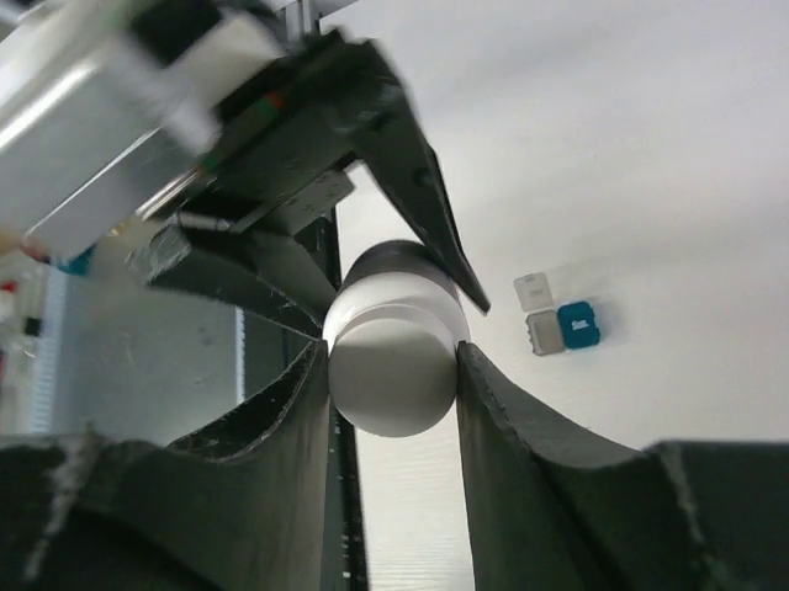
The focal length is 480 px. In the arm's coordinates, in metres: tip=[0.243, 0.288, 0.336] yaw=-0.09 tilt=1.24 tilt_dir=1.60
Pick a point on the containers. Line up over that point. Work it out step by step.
Containers: pixel (562, 328)
Spot straight below the gripper: (396, 353)
Gap right in the image ≈ 0.045 m
Gap up in the image ≈ 0.080 m
Image right, in the arm's axes = (cos(yaw), sin(yaw)) = (cos(-0.09), sin(-0.09)) = (0.996, -0.090)
Image up, in the arm's axes = (-sin(yaw), cos(yaw)) = (0.090, 0.996)
Move = gap right × image right + gap up × image up = 0.045 × (0.996, -0.090) + 0.080 × (0.090, 0.996) = (0.052, 0.076) m
Target = tip + move = (0.243, 0.288) + (0.052, 0.076) = (0.295, 0.364) m
Distance to move = √(0.052² + 0.076²) = 0.092 m
Lined up before moving (within 0.02 m)? 0.092 ≥ 0.02, so no
